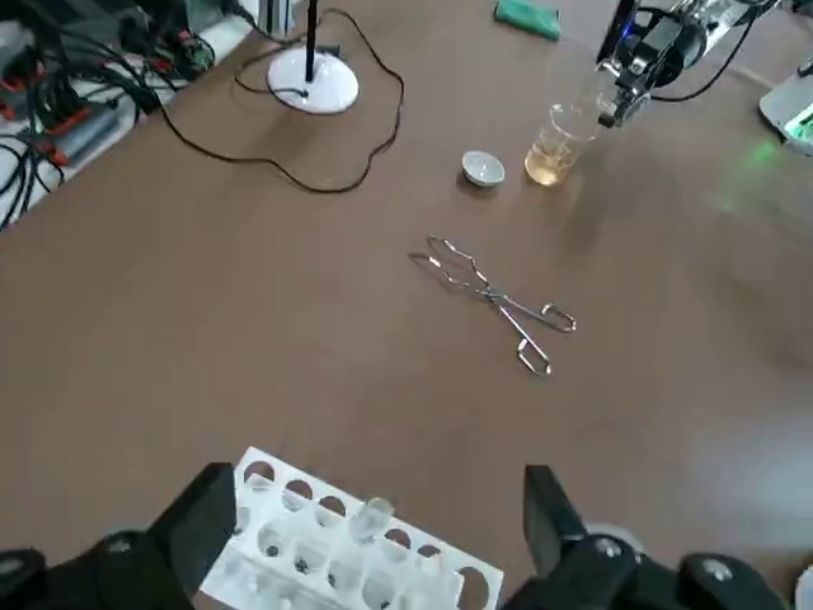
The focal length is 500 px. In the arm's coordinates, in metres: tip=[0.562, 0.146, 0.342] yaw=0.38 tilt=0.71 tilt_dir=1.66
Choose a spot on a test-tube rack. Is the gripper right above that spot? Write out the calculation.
Test-tube rack: pixel (292, 555)
Going straight down, the gripper lands at: (323, 551)
Gap right in the picture ≈ -0.022 m
Gap up in the picture ≈ -0.004 m
Picture right, in the arm's axes = (cos(yaw), sin(yaw)) = (cos(0.38), sin(0.38)) = (0.929, 0.371)
Picture up, in the arm's axes = (-sin(yaw), cos(yaw)) = (-0.371, 0.929)
Move = gap right × picture right + gap up × picture up = -0.022 × (0.929, 0.371) + (-0.004) × (-0.371, 0.929) = (-0.019, -0.012) m
Target = tip + move = (0.562, 0.146) + (-0.019, -0.012) = (0.543, 0.134) m
Distance to move = √((-0.019)² + (-0.012)²) = 0.022 m
Lined up (within 0.02 m)? 0.022 ≥ 0.02, so no
